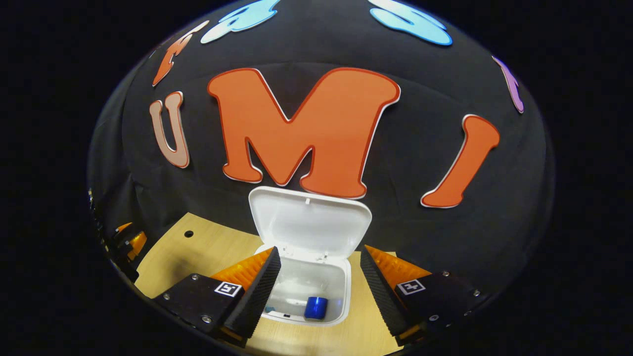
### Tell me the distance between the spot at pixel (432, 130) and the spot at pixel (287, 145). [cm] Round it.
about 27 cm

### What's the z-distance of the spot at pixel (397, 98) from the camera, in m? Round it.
about 0.19 m

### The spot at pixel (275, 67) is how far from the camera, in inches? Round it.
about 7 in

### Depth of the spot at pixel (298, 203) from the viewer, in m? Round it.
about 0.21 m

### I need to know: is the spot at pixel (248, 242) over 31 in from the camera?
no

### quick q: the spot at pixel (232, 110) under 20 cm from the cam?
no

